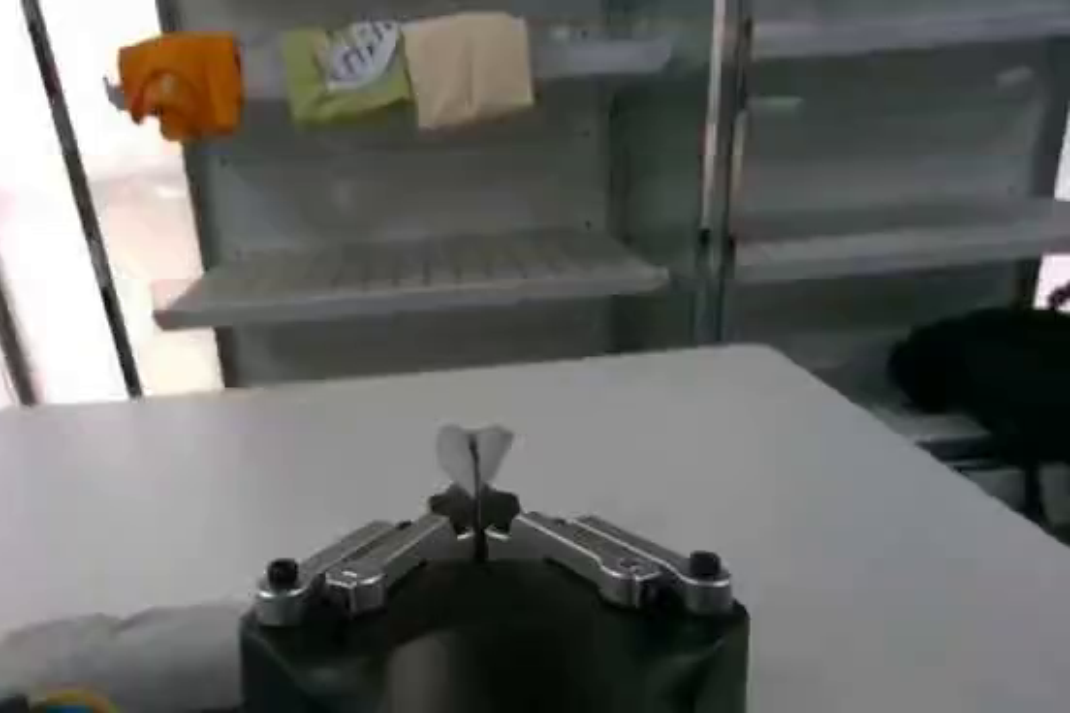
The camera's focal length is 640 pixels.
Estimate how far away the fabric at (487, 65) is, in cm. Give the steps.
Physical span ≈ 18.7 cm
Edges: (411, 77), (530, 59)
Apparent span = √((530 - 411)² + (77 - 59)²) = 120 px
Depth = focal length × physical span / apparent span = 640 × 18.7 / 120 = 99.7 cm
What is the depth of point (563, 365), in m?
0.597
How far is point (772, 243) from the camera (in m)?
1.247
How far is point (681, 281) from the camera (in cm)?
109.4
